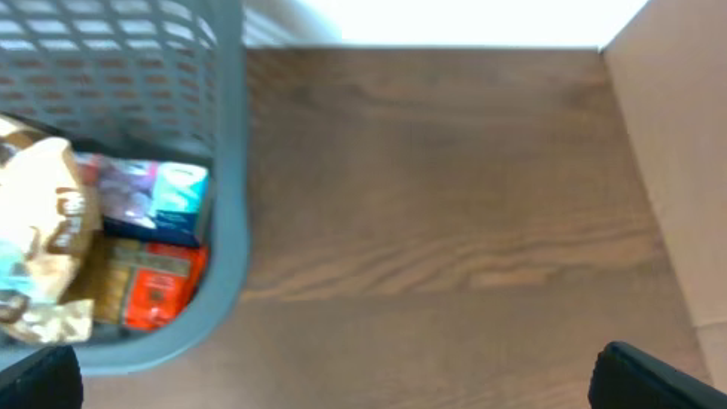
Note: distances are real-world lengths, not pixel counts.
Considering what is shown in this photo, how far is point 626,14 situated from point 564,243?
338mm

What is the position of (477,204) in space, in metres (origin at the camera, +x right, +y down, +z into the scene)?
(0.145, 0.000, 0.625)

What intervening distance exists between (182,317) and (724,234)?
23.25 inches

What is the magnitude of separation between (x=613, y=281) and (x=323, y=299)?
36.1cm

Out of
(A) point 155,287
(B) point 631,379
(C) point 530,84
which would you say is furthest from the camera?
(C) point 530,84

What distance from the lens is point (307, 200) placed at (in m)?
0.595

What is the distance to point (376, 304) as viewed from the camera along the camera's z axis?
559 millimetres

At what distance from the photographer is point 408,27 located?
668 mm

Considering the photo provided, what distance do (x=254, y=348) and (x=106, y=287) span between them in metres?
0.167

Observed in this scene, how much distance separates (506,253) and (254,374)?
0.331m

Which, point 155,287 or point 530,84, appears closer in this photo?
point 155,287

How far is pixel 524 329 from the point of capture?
0.574 meters

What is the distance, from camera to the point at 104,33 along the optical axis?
402mm

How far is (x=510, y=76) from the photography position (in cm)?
70.7

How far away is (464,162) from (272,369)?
1.157 ft

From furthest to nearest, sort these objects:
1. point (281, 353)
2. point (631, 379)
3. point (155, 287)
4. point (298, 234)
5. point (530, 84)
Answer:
point (530, 84) → point (298, 234) → point (281, 353) → point (155, 287) → point (631, 379)

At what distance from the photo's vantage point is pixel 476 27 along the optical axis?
68.2 centimetres

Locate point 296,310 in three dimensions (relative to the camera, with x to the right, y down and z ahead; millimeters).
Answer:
(-76, 120, 544)

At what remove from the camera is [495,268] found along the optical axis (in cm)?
59.7

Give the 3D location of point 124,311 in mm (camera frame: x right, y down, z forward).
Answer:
(-241, 108, 469)

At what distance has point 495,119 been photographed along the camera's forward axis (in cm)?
67.6

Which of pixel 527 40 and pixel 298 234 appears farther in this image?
pixel 527 40

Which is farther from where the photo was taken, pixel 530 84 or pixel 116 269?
pixel 530 84
